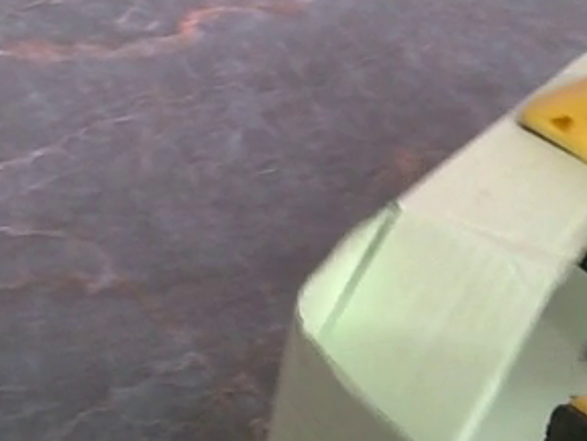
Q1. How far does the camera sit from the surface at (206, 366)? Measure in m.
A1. 0.257 metres

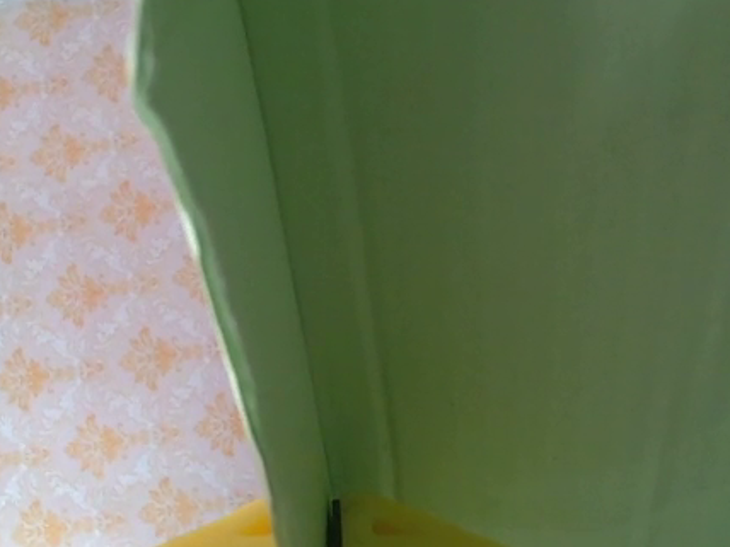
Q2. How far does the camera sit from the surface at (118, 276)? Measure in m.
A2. 0.623 metres

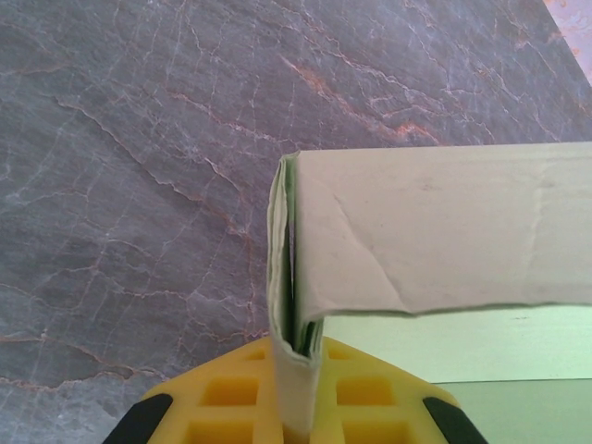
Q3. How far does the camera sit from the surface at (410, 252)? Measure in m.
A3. 0.064 metres

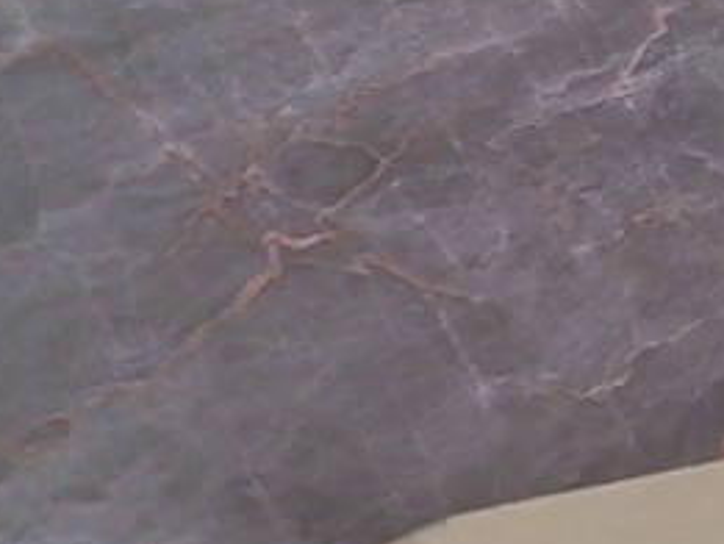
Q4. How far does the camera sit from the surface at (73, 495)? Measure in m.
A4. 0.219 metres

